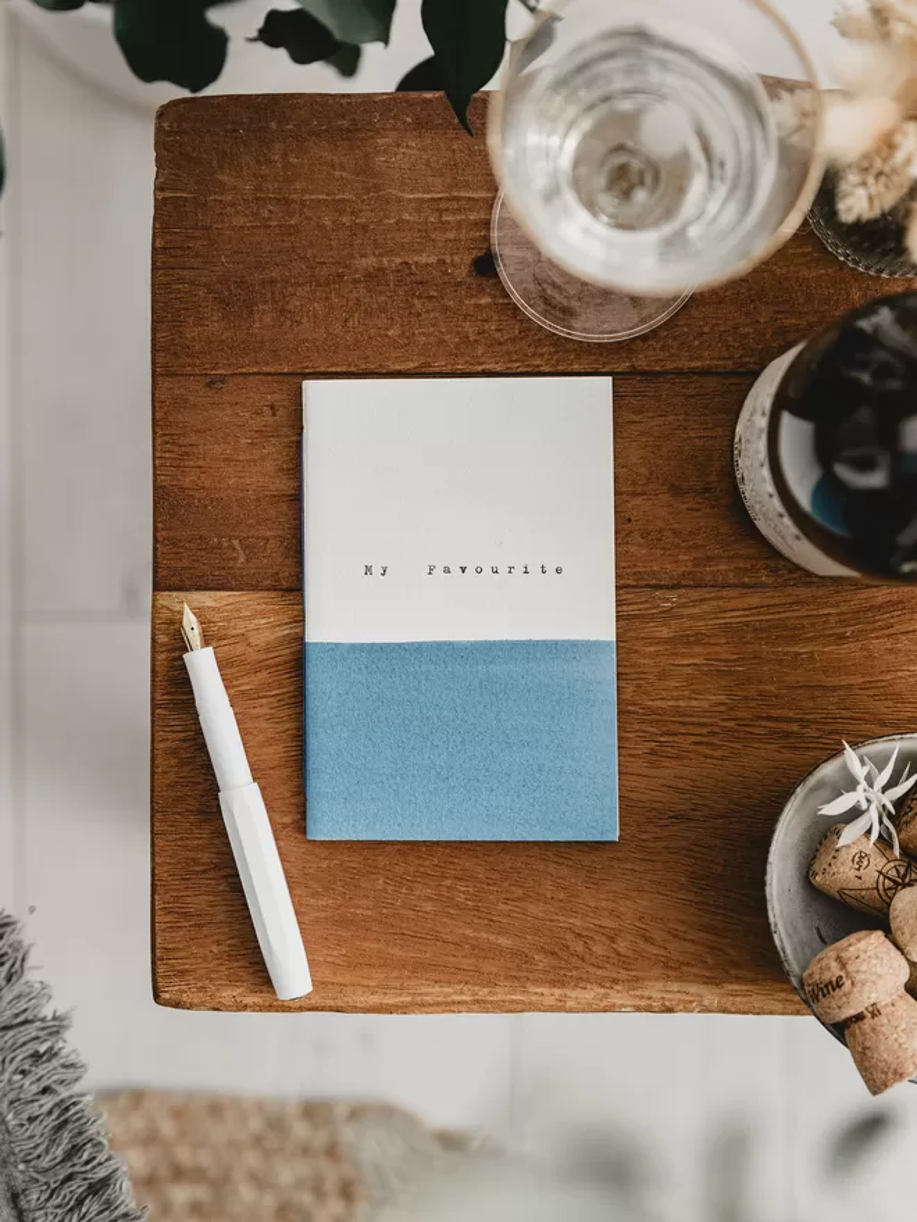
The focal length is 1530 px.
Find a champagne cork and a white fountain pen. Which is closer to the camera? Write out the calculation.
Champagne cork: at (855, 975), depth ~ 44.2 cm
White fountain pen: at (246, 821), depth ~ 49.0 cm
Comparison: 44.2 < 49.0
Answer: champagne cork
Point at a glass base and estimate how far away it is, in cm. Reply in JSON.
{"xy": [568, 290], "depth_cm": 49.6}
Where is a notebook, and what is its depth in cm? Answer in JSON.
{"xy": [457, 607], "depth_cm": 50.1}
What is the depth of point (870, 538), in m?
0.42
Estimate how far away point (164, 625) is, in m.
0.50
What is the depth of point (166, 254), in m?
0.50
